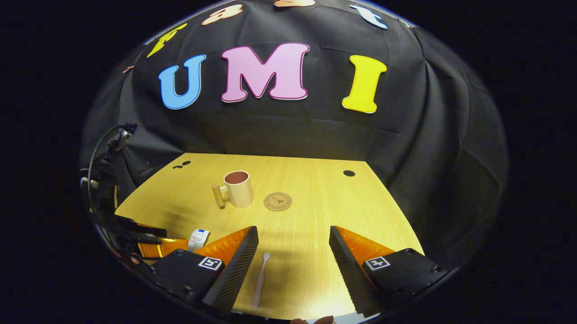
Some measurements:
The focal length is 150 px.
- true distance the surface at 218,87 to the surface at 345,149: 678 millimetres
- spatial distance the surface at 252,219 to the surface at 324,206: 215 millimetres
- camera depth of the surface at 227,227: 331 millimetres
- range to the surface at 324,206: 414 millimetres
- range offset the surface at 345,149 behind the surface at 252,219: 325 millimetres
